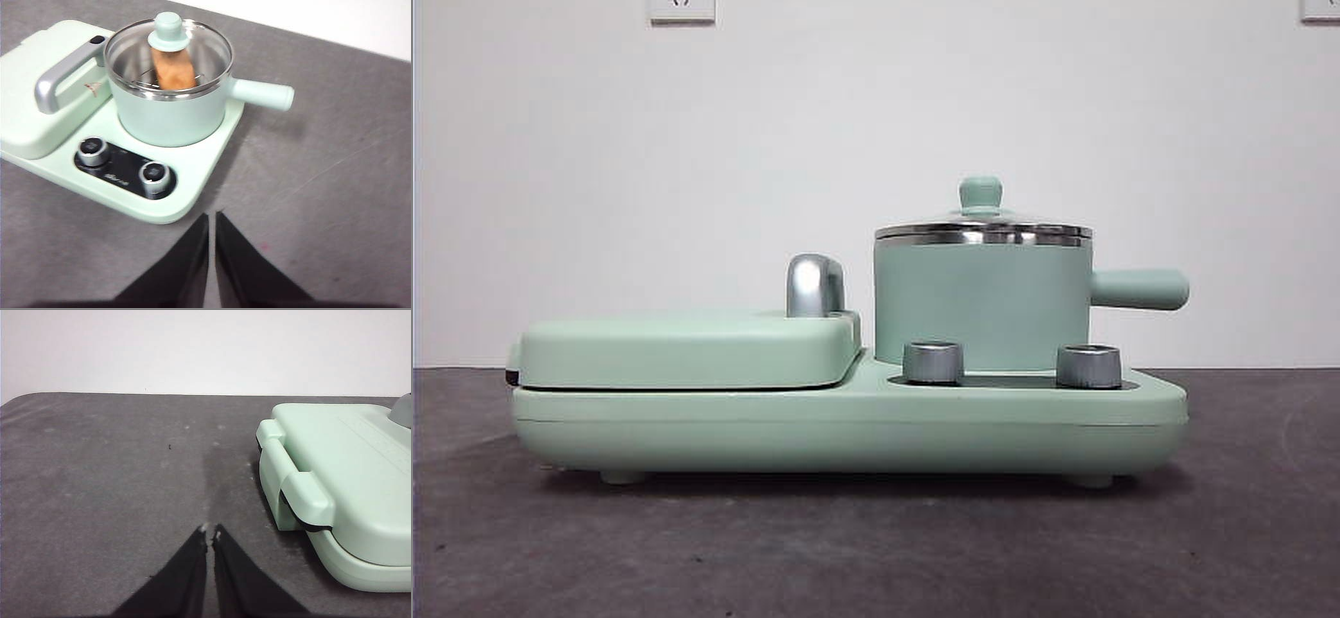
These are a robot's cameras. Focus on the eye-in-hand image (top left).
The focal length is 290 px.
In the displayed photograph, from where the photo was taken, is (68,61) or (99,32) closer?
(68,61)

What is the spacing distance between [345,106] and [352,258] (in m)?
0.285

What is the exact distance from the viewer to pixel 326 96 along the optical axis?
1.789ft

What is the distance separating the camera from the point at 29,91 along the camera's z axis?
1.233ft

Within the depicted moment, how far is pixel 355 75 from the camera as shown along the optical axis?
59.1 centimetres

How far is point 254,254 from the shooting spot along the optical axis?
8.7 centimetres

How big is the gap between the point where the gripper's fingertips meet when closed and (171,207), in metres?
0.208

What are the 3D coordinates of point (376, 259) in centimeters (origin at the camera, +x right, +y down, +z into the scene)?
(20.3, 13.1, 35.6)

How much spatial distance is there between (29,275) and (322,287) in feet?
1.078

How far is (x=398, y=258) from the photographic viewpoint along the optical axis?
0.359 metres

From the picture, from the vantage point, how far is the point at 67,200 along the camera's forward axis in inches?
14.99

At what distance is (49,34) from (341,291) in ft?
1.802

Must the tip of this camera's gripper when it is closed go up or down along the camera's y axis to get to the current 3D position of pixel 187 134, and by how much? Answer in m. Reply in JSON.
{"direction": "up", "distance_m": 0.052}

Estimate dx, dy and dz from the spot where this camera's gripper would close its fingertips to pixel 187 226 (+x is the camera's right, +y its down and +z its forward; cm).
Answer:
(-3.0, 6.5, 24.6)

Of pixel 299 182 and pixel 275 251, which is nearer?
pixel 275 251

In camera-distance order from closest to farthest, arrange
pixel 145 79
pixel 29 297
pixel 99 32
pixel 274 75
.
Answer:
pixel 29 297 < pixel 145 79 < pixel 99 32 < pixel 274 75

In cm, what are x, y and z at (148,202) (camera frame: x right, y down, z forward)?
(-7.0, 5.6, 32.4)

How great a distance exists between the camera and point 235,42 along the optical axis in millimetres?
642

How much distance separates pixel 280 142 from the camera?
467 millimetres

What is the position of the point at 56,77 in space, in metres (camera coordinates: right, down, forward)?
(-0.181, -0.088, 0.342)

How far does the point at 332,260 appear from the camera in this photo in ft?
1.158

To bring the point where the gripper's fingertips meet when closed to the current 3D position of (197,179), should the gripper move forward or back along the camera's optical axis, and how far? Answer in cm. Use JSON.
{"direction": "forward", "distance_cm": 22.6}

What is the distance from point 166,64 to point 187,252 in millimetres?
300

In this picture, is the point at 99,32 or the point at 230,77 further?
the point at 99,32

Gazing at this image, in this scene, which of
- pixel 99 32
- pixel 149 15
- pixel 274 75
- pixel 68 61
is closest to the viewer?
pixel 68 61

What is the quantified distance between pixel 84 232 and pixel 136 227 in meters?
0.062

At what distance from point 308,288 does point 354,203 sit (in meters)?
0.141
